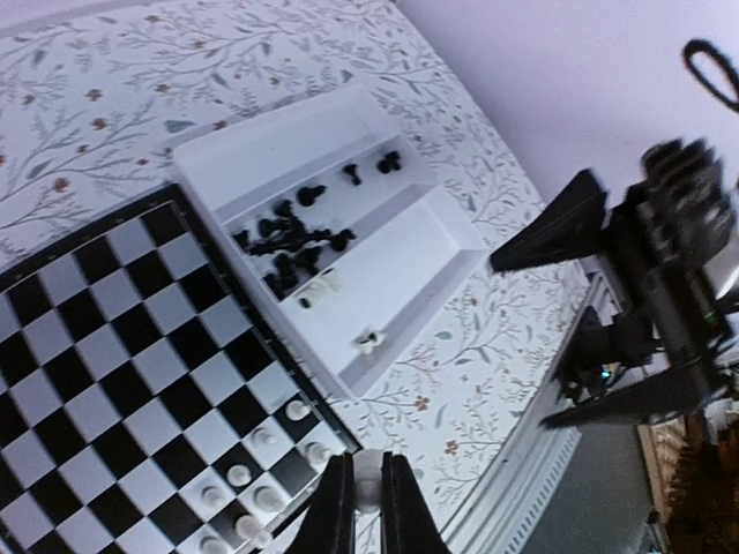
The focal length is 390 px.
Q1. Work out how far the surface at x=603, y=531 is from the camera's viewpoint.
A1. 476 mm.

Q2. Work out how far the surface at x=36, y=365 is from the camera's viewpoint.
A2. 202 mm.

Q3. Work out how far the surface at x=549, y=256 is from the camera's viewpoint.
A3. 221 mm.

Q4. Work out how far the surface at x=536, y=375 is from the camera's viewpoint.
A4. 495 mm.

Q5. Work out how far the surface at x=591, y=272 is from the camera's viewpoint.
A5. 715 mm.

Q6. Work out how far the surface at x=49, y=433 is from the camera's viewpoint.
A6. 192 mm.

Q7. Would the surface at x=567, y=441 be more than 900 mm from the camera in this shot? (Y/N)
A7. N.

